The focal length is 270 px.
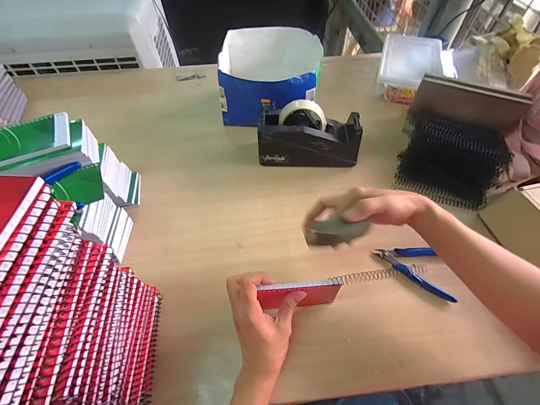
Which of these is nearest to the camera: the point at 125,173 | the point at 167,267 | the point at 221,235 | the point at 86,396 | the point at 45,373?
the point at 45,373

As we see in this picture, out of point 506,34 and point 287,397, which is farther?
point 506,34

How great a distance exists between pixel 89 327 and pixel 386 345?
37.2 centimetres

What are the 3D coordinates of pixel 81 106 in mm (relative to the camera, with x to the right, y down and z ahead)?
(-511, -259, 734)

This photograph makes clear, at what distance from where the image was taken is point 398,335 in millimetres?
395

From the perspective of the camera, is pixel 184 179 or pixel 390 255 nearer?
pixel 390 255

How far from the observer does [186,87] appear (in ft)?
2.580

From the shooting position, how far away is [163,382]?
0.365 meters

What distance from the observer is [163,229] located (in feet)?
1.666

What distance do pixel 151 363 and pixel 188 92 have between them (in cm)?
67.3

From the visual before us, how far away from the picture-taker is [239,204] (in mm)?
540

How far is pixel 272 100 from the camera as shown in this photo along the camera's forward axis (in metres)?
0.587

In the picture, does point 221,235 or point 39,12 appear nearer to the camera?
point 221,235

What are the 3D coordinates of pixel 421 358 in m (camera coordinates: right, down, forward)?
(0.214, 0.220, 0.384)

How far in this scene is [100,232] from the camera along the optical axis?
424 mm

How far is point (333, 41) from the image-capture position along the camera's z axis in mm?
2029

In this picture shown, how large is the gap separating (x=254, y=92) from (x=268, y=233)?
301 mm

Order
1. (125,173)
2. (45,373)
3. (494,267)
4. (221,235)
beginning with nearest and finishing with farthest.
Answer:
1. (45,373)
2. (494,267)
3. (221,235)
4. (125,173)

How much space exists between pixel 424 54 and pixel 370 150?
16.02 inches

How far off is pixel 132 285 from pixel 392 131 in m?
0.641

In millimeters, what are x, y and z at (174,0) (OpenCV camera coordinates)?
(-774, -1642, 2200)

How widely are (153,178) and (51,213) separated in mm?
403

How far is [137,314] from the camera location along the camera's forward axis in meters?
0.346
